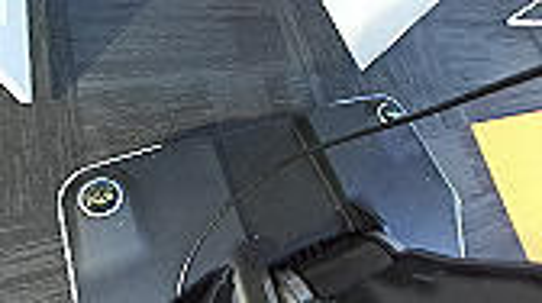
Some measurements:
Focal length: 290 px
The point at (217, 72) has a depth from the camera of 32.3 inches.
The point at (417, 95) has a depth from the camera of 40.6 inches.
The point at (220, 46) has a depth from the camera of 33.3 inches.
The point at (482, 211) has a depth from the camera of 38.6 inches.
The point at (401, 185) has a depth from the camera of 22.0 inches.
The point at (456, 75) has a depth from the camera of 44.1 inches.
